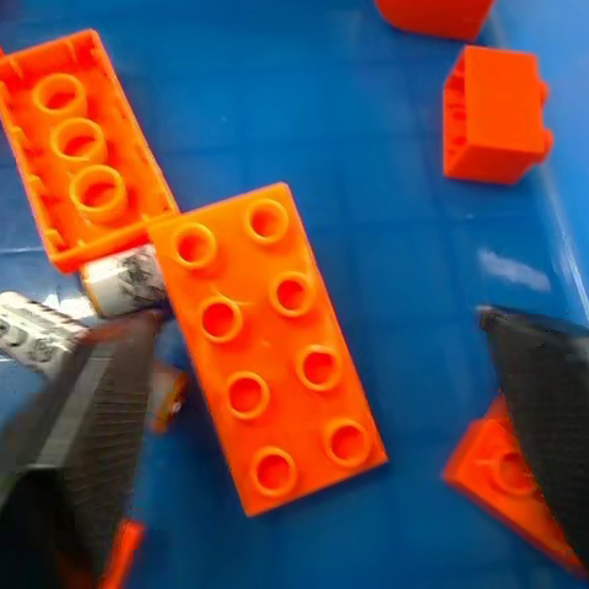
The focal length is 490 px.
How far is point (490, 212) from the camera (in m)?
0.13
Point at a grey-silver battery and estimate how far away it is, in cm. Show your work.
Location: (34, 334)
Opposite edges: (14, 358), (44, 304)
Size in pixels = sqrt((44 - 14)**2 + (358 - 304)**2) = 62 px
True size ~ 1.3 cm
Distance from the camera = focal length * true size / size in pixels = 490 * 1.3 / 62 = 10.3 cm
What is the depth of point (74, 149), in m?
0.13
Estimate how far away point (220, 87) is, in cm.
14.1
